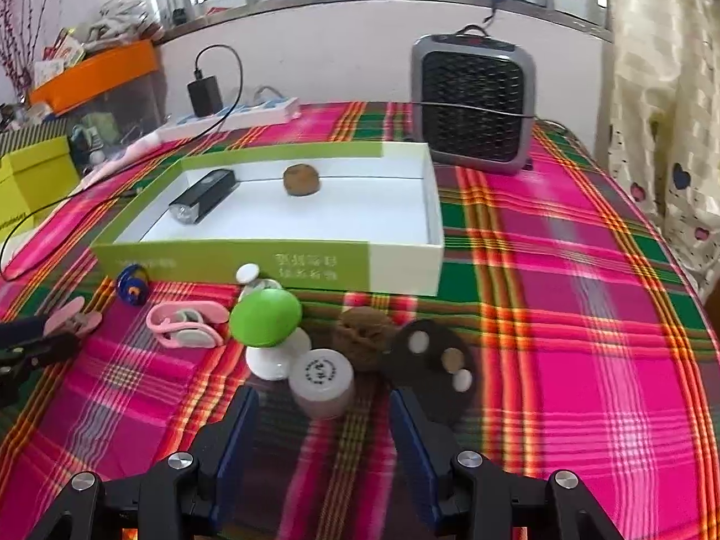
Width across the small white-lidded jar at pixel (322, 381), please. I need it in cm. Roughly 2.6 cm.
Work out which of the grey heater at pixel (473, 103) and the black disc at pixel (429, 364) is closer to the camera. The black disc.
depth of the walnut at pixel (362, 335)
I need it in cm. Roughly 14.2 cm.
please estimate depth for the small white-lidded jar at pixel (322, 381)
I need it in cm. Roughly 13.5 cm.
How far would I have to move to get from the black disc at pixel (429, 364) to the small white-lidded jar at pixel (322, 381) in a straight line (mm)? Roughly 44 mm.
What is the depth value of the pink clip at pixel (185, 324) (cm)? Roughly 16.6 cm.
